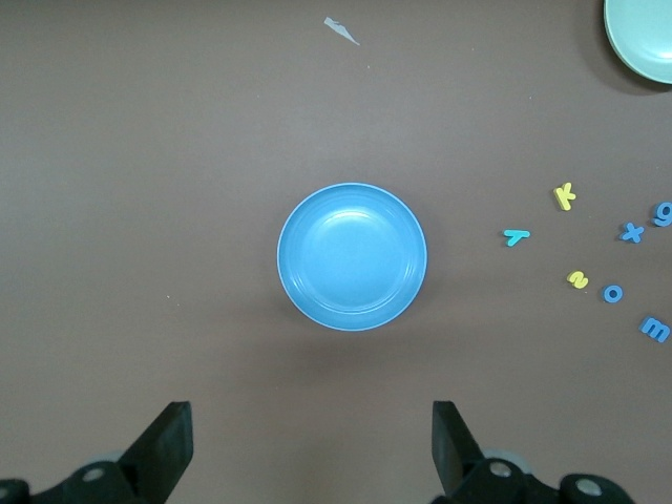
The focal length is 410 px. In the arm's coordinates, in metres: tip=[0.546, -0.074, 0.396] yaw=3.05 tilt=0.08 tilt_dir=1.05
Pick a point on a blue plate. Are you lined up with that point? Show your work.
Blue plate: pixel (351, 246)
Where the gripper would land: (341, 256)
Gap right in the image ≈ 0.014 m
Gap up in the image ≈ 0.013 m
Image right, in the arm's axes = (cos(yaw), sin(yaw)) = (cos(3.05), sin(3.05)) = (-0.996, 0.091)
Image up, in the arm's axes = (-sin(yaw), cos(yaw)) = (-0.091, -0.996)
Move = gap right × image right + gap up × image up = 0.014 × (-0.996, 0.091) + 0.013 × (-0.091, -0.996) = (-0.015, -0.012) m
Target = tip + move = (0.546, -0.074) + (-0.015, -0.012) = (0.531, -0.086) m
Length of the move = √((-0.015)² + (-0.012)²) = 0.019 m
Lined up (within 0.02 m)? 0.019 < 0.02, so yes
